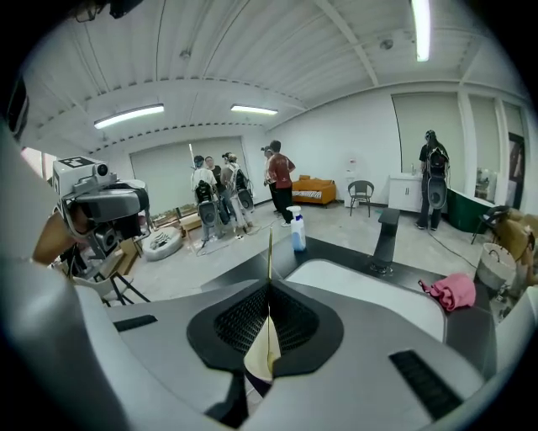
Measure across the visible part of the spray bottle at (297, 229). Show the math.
Physical span ≈ 17.5 cm
Edge pixels: (294, 205), (300, 251)
Apparent span = √((300 - 294)² + (251 - 205)²) = 46 px
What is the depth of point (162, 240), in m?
2.07
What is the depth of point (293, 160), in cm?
372.4
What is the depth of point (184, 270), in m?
1.54
